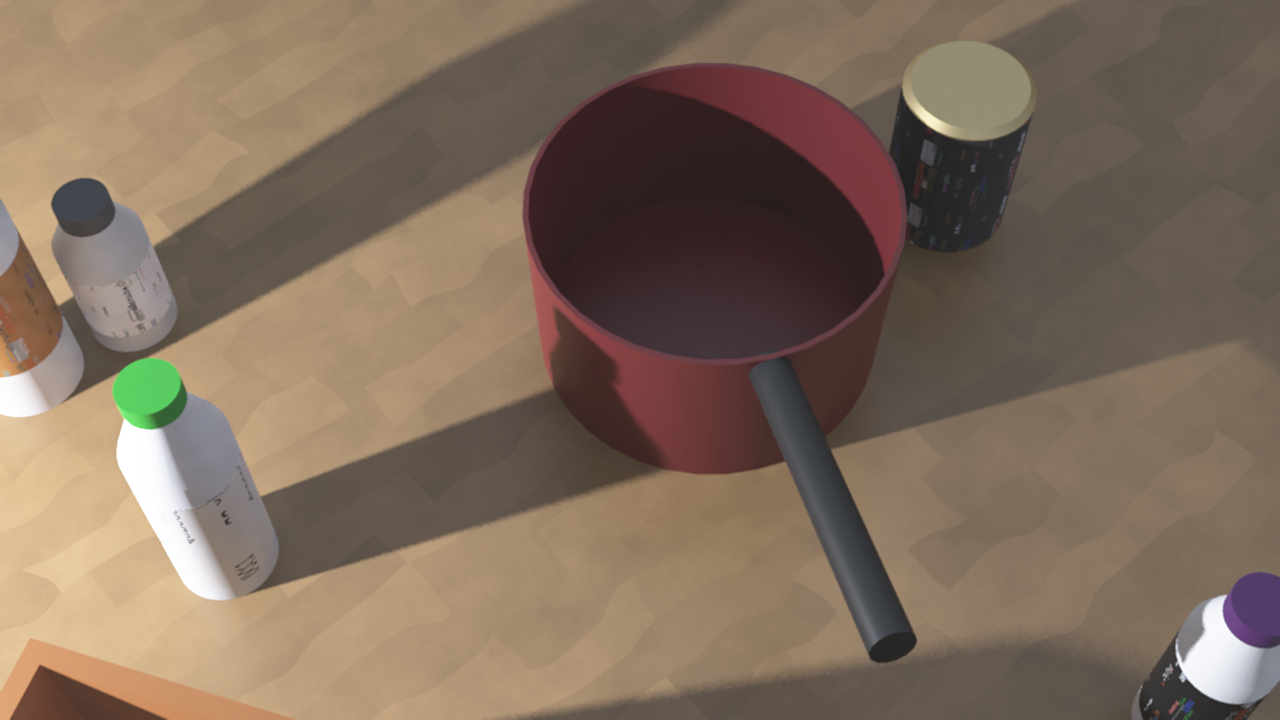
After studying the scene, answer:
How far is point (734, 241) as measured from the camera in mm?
970

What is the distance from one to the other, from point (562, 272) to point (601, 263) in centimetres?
2.4

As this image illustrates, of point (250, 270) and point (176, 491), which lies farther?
point (250, 270)

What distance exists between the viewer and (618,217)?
97.9 cm

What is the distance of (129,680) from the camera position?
2.110 feet

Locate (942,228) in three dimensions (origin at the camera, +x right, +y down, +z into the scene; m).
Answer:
(0.176, -0.077, 0.945)

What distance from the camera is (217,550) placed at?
2.636ft

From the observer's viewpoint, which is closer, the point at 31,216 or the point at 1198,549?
the point at 1198,549

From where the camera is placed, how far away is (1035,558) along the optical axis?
0.86 metres

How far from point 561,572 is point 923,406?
0.739 feet

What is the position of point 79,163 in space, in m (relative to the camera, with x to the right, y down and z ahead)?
(-0.349, -0.123, 1.011)

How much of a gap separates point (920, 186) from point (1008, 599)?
0.786 ft

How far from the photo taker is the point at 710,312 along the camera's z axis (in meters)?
0.94

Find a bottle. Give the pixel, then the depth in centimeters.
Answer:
(193,482), 75.1 centimeters

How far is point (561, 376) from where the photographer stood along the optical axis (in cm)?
88.5

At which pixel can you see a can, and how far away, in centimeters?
[960, 142], 88.2 centimeters

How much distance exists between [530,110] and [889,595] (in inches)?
18.20

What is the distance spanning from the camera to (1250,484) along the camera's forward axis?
0.88 m

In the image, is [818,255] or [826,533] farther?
[818,255]
